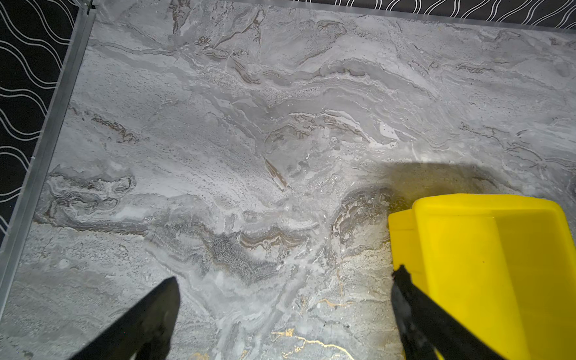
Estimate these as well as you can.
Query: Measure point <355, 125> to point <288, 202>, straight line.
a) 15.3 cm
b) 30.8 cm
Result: a
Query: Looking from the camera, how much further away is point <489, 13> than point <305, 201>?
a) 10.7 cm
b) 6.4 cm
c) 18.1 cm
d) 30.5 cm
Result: a
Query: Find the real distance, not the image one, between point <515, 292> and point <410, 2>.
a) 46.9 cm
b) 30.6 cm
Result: a
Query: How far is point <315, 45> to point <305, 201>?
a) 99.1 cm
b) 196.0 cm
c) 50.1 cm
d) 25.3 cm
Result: d
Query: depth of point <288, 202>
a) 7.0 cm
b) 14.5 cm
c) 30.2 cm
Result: c
